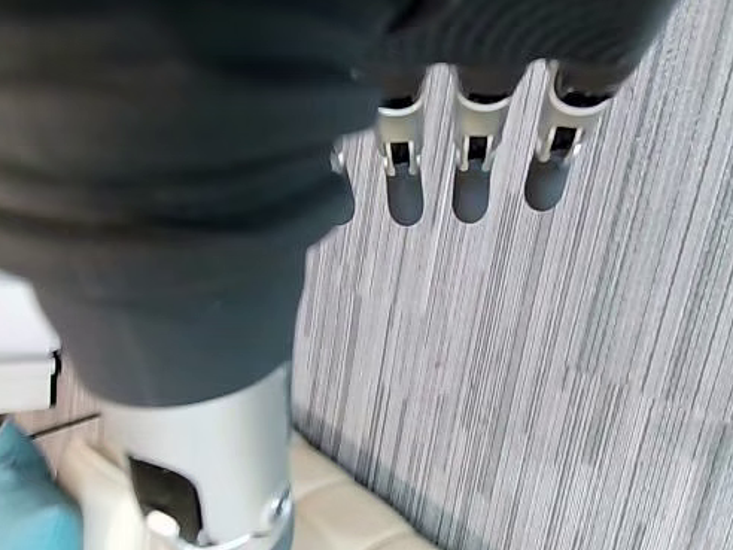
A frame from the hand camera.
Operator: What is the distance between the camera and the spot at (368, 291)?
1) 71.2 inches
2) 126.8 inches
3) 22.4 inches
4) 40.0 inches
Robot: 4
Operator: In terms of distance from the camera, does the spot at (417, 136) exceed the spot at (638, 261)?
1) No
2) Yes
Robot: 1
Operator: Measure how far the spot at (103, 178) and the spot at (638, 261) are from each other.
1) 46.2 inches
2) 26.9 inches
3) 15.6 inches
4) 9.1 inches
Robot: 2
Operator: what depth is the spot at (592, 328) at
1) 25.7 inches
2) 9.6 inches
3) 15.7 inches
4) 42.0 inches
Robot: 1
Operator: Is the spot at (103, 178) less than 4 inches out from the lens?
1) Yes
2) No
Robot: 1
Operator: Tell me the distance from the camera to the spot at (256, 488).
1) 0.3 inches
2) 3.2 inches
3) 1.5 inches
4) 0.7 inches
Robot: 2
